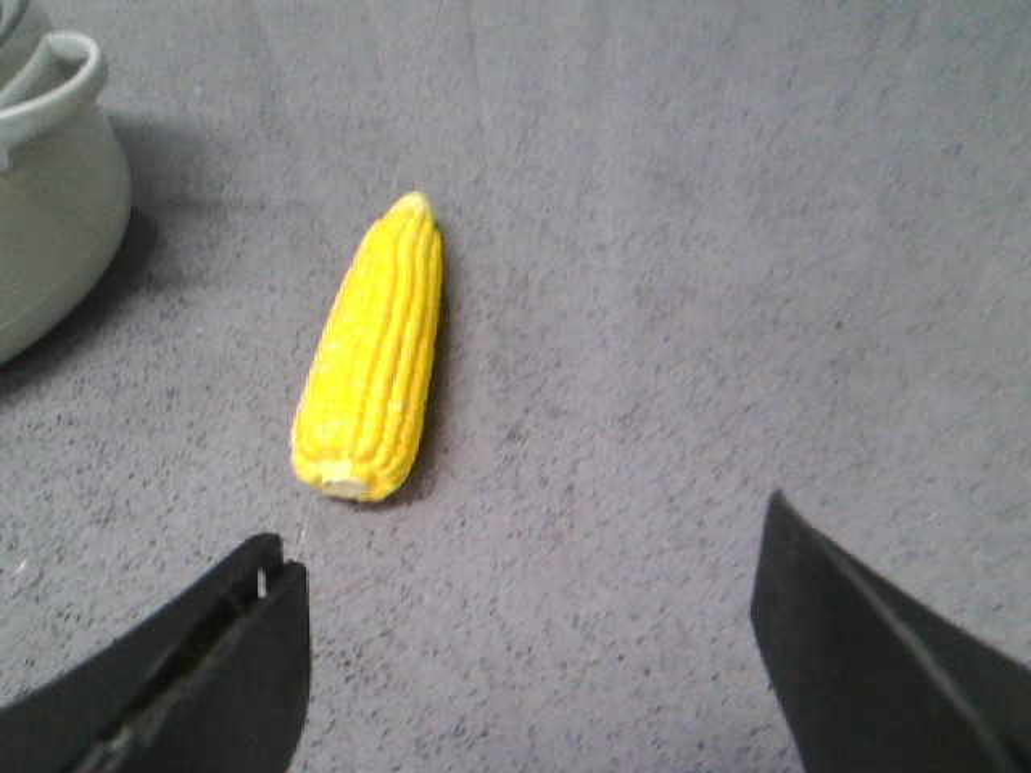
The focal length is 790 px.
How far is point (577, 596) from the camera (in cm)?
30.4
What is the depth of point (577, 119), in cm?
51.7
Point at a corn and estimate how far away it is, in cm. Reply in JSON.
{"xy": [360, 414], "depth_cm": 31.0}
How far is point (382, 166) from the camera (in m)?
0.49
